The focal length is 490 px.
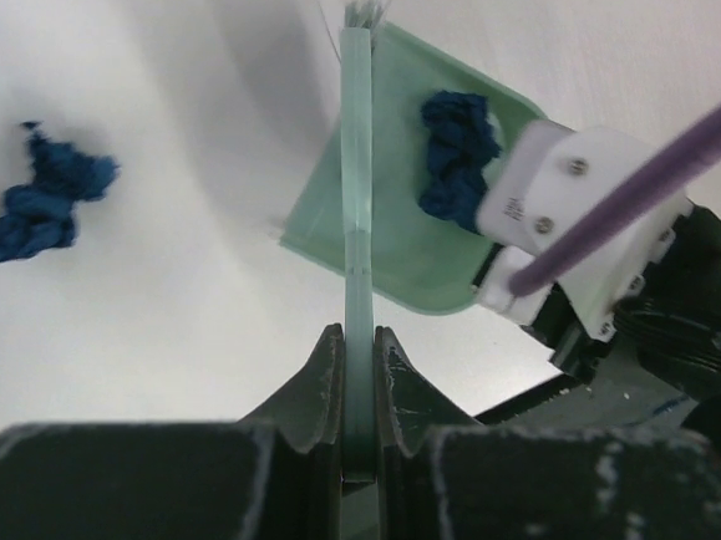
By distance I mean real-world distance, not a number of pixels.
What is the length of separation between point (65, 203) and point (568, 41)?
31.0 centimetres

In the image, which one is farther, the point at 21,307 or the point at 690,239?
the point at 21,307

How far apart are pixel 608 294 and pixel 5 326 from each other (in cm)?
32.3

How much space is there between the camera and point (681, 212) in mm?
177

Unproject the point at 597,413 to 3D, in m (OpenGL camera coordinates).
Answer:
(0.193, -0.117, -0.388)

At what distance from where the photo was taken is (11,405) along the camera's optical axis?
30.3 cm

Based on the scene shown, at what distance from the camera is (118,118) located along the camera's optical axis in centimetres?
27.2

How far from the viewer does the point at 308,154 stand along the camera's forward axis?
0.296 metres

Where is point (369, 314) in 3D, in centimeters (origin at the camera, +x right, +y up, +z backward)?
(0.2, -1.2, -13.5)

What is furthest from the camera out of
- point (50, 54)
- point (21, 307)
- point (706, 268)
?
point (21, 307)

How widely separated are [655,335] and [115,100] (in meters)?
0.288

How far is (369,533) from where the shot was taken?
378 mm

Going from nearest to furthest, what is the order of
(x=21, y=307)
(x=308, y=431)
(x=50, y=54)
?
(x=308, y=431), (x=50, y=54), (x=21, y=307)

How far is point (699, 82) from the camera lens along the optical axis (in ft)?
1.087

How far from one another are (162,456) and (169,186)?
10.96 inches

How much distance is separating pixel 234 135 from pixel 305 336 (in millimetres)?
135

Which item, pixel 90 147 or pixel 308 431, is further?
pixel 90 147

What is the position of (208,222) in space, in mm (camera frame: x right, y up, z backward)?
(-92, 29, -296)

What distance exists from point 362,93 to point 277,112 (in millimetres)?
143

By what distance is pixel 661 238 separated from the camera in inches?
6.93

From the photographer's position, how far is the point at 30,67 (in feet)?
0.848

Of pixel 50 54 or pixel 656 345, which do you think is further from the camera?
pixel 50 54

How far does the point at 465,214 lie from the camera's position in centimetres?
29.9
